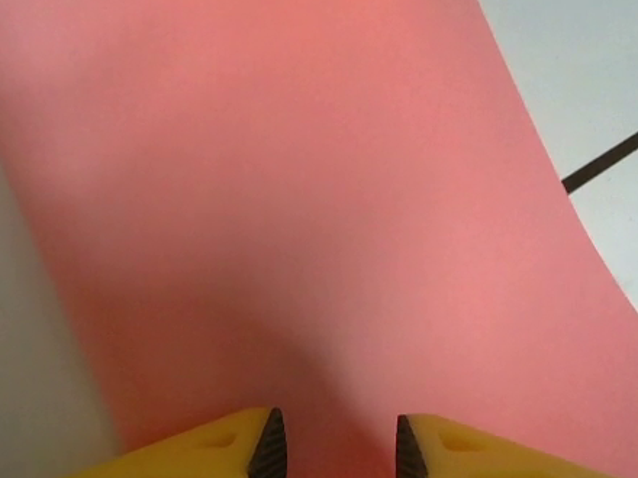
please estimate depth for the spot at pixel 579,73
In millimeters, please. roughly 132 mm
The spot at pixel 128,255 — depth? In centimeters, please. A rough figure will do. roughly 8 cm
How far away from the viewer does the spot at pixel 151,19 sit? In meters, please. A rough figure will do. roughly 0.09 m
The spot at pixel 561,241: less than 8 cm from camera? no
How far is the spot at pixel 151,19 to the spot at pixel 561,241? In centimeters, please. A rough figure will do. roughly 10 cm
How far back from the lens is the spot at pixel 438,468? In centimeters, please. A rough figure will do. roughly 7 cm
